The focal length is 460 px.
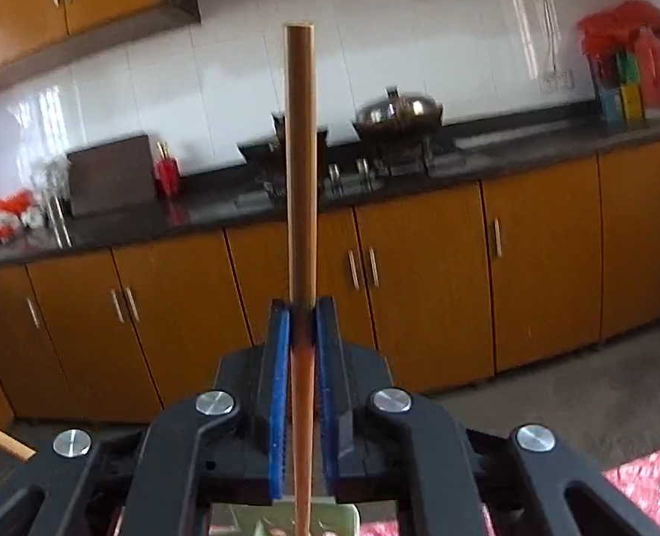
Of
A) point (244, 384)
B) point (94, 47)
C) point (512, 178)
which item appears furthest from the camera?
point (94, 47)

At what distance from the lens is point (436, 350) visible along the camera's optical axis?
140.3 cm

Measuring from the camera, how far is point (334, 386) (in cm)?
8.5

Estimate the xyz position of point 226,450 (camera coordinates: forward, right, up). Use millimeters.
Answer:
(73, -17, -32)

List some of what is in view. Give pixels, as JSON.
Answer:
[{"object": "single chopstick", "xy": [301, 174]}]

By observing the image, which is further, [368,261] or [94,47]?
[94,47]

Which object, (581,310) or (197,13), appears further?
(197,13)

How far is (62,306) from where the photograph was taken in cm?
135.5

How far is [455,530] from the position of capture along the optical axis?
0.177ft

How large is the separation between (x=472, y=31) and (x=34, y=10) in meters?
1.68

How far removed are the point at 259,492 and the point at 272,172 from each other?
1.47 metres

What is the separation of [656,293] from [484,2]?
1291 mm

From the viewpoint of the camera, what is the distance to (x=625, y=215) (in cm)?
125.5

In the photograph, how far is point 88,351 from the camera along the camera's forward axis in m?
1.41

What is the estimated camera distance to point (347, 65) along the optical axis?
1.63m

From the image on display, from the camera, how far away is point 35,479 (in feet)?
0.19

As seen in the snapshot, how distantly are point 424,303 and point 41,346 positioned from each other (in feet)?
4.30

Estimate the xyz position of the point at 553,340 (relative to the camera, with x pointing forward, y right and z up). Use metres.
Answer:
(1.400, 0.735, -0.262)
